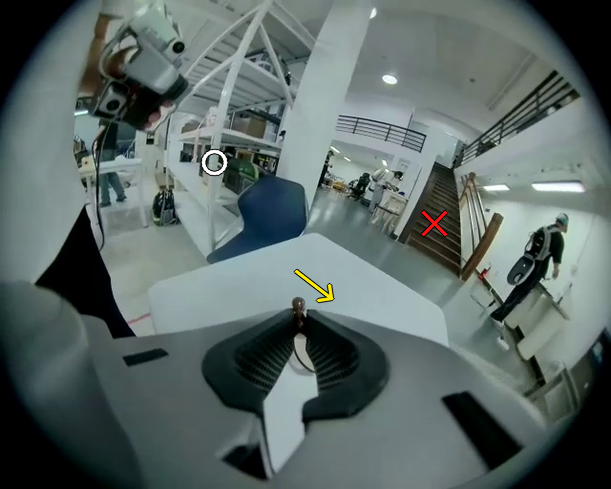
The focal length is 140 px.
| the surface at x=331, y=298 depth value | 0.35 meters. |
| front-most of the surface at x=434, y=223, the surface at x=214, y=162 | The surface at x=214, y=162. |
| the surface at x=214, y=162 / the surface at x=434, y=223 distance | 3.85 meters. |
